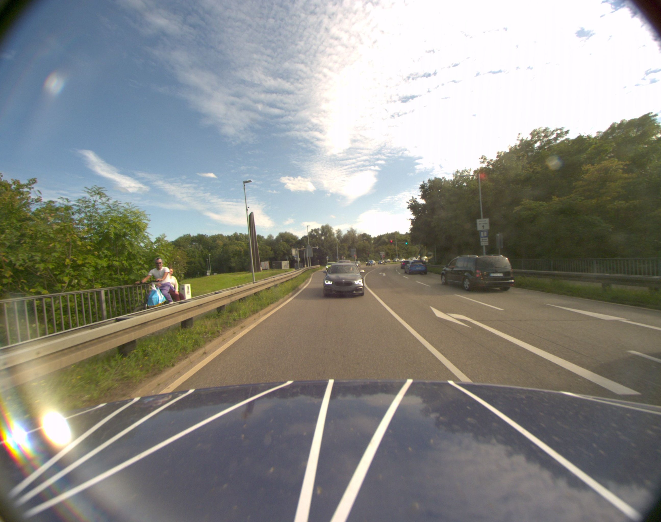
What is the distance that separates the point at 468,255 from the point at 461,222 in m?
9.15

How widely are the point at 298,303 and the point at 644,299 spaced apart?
10472 mm

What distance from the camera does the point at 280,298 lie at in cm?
891

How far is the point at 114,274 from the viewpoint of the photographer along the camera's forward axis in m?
7.19

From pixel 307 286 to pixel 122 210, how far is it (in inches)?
399

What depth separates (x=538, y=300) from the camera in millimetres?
8388

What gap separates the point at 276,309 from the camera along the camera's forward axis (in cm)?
794

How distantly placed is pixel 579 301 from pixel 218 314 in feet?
37.6

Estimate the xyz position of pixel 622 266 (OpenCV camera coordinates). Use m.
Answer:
(12.36, 0.13, 9.86)

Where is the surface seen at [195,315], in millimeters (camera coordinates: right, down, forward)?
(-2699, 1039, 4604)

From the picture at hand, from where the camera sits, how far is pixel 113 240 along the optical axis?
674 centimetres

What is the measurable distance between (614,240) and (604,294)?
24.7ft

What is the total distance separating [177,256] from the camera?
9.38 meters

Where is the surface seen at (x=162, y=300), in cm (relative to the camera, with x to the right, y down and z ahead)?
(-439, 96, 603)

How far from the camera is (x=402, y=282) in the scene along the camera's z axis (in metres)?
16.5

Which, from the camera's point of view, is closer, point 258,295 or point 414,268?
point 258,295

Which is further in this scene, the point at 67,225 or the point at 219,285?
the point at 219,285

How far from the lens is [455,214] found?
75.6 feet

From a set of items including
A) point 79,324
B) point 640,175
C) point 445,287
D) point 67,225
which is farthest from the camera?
point 640,175

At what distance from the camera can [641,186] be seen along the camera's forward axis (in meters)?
12.5

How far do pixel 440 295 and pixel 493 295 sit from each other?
205 centimetres

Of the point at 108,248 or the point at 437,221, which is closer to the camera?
the point at 108,248

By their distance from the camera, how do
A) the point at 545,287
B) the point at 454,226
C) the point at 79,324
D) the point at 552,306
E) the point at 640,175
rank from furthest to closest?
1. the point at 454,226
2. the point at 640,175
3. the point at 545,287
4. the point at 552,306
5. the point at 79,324
